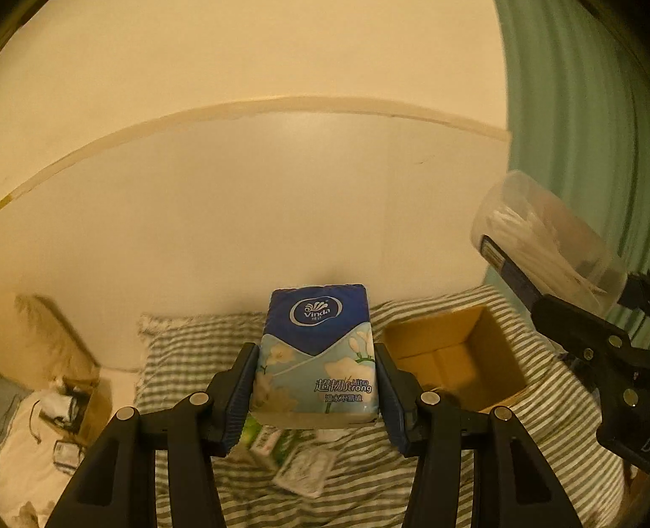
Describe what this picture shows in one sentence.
Black gripper jaws hold a packaged item above a bed with striped bedding, with an open cardboard box, a translucent container and a green curtain also in view.

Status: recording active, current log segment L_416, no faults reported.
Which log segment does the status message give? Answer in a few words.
Log segment L_416

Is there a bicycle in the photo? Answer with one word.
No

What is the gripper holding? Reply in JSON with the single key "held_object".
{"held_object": "blue Vinda tissue pack"}

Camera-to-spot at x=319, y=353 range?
93 millimeters.

